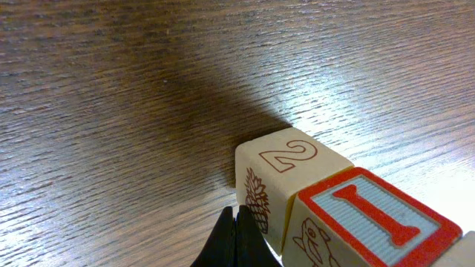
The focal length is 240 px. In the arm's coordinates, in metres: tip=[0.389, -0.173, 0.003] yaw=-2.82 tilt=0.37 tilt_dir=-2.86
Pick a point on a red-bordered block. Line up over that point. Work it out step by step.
Red-bordered block: at (399, 234)
Spot straight below the gripper: (224, 196)
Error right in the image ≈ 0.029 m
Error up in the image ≈ 0.024 m (measured in the arm's xy plane; from this camera angle, the point appears below the landing spot)
Image right, in the arm's axes = (cos(yaw), sin(yaw)) = (cos(-2.82), sin(-2.82)) = (-0.949, -0.316)
Image up, in the arm's axes = (-sin(yaw), cos(yaw)) = (0.316, -0.949)
Move = error right * image right + error up * image up = 0.029 * (-0.949, -0.316) + 0.024 * (0.316, -0.949) = (-0.020, -0.032) m
Target = tip + move = (0.389, -0.173) + (-0.020, -0.032) = (0.369, -0.205) m
Length of the move = sqrt((-0.020)^2 + (-0.032)^2) = 0.038 m
Lined up before moving (within 0.02 m)? 0.038 >= 0.02, so no
